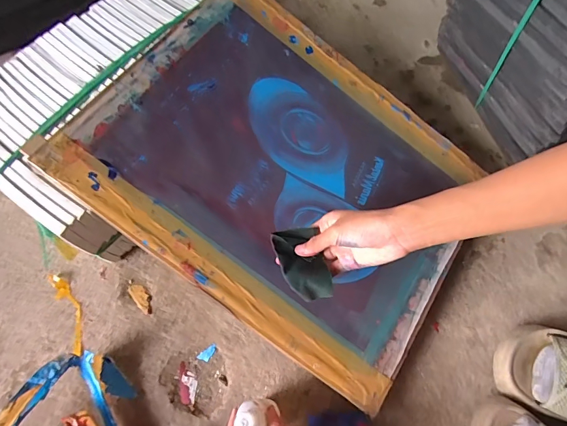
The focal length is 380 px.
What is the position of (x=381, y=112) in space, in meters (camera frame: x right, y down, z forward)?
(0.138, -0.142, 0.532)

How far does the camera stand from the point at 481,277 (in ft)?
1.769

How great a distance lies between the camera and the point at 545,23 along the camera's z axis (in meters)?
0.481

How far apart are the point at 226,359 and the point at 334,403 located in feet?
0.490

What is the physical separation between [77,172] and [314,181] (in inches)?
10.77

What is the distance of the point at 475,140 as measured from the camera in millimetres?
635

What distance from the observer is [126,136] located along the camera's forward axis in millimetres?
437

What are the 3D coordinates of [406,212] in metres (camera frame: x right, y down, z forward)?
(0.118, 0.000, 0.361)

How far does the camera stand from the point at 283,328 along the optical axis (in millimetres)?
432

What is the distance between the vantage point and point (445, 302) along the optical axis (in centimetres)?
52.1

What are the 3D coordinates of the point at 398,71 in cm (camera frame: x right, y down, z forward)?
(21.6, -26.7, 71.4)

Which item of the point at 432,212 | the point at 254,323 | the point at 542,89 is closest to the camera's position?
the point at 432,212

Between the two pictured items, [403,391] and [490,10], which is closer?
[403,391]

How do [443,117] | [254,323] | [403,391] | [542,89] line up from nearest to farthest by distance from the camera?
1. [254,323]
2. [403,391]
3. [542,89]
4. [443,117]

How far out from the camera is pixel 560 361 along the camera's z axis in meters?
0.438

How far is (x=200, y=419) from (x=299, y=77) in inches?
18.06

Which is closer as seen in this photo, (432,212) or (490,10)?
(432,212)

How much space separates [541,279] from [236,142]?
0.468 meters

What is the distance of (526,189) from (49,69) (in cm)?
61.0

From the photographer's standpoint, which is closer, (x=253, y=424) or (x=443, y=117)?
(x=253, y=424)

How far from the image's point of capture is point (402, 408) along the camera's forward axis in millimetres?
461

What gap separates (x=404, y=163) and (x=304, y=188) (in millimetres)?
150

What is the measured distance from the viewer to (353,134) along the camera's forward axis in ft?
1.672
